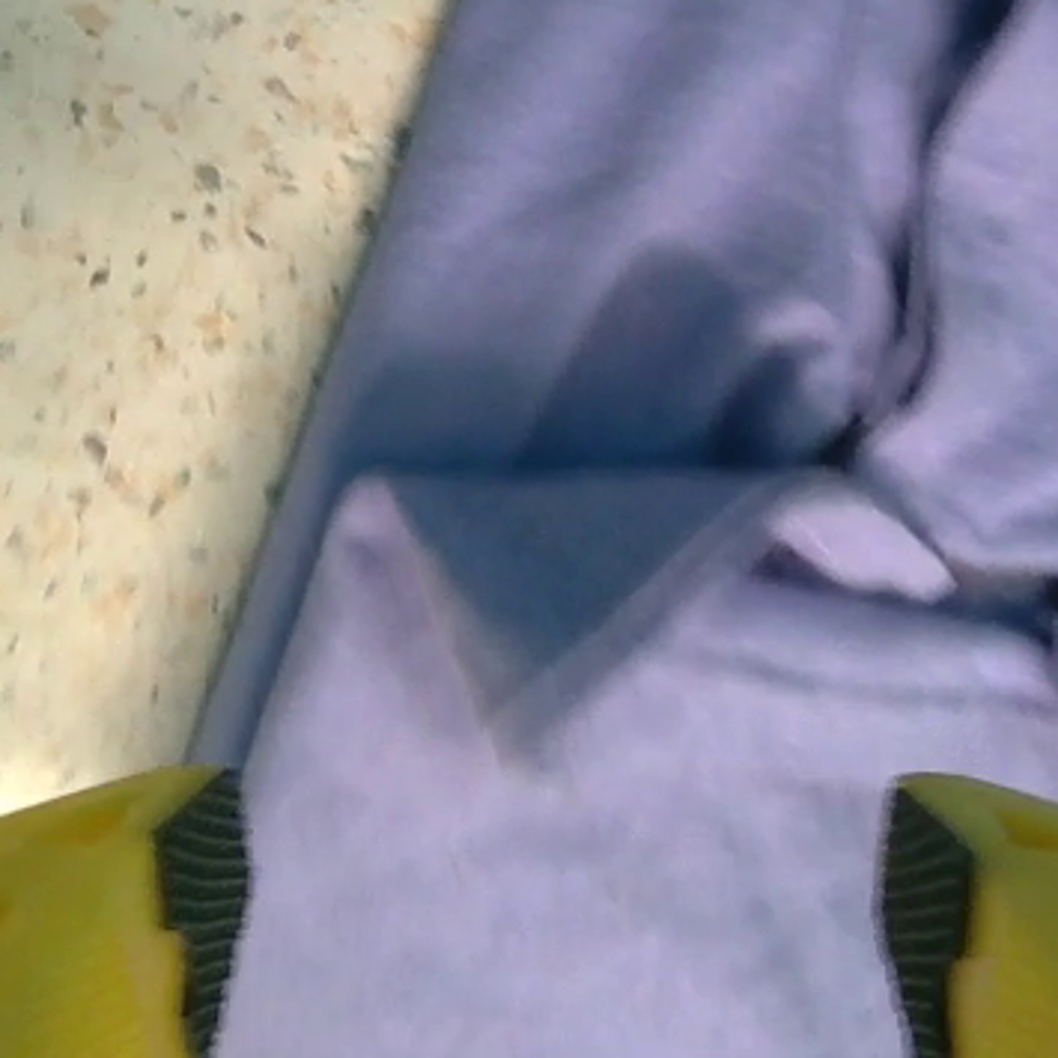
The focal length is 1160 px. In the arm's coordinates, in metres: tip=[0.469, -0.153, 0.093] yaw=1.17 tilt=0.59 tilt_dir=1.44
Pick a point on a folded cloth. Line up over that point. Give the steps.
Folded cloth: at (719, 287)
Where the gripper would land: (231, 487)
Offset right in the picture ≈ 0.080 m
Offset up in the picture ≈ 0.020 m
Picture right, in the arm's axes = (cos(yaw), sin(yaw)) = (cos(1.17), sin(1.17)) = (0.390, 0.921)
Picture up, in the arm's axes = (-sin(yaw), cos(yaw)) = (-0.921, 0.390)
Move = offset right * picture right + offset up * picture up = 0.080 * (0.390, 0.921) + 0.020 * (-0.921, 0.390) = (0.013, 0.081) m
Target = tip + move = (0.469, -0.153) + (0.013, 0.081) = (0.482, -0.072) m
Length of the move = sqrt(0.013^2 + 0.081^2) = 0.082 m
Lined up to begin with (within 0.02 m)? 0.082 >= 0.02, so no
